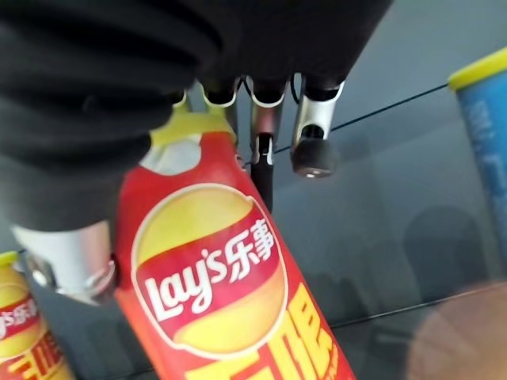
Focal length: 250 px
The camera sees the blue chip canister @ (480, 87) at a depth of 108 mm.
